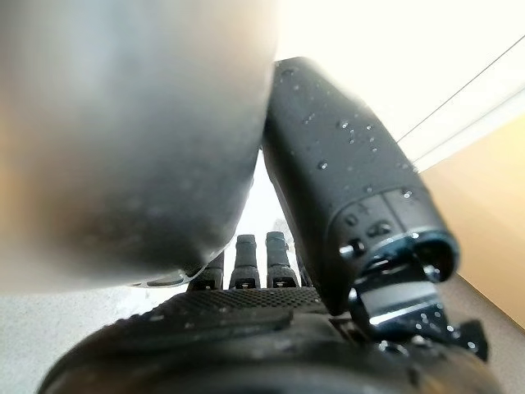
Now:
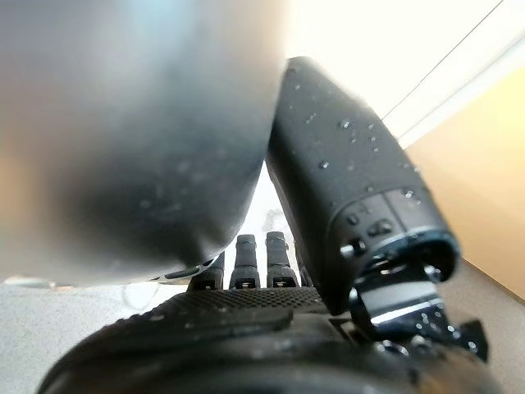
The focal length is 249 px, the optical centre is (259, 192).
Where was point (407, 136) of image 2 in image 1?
[423, 160]
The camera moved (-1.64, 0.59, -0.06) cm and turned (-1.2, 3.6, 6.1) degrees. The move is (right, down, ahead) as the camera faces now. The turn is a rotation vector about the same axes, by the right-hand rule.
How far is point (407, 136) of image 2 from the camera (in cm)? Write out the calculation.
Match in image 1: (423, 160)
Lens distortion: small
With the camera's turn undone = (423, 160) rotated by (1.2, -3.6, -6.1) degrees = (398, 140)
Shift in x = 398 - 407 = -9 px, too small to triangulate
Estimated depth ≈ 56.0 cm
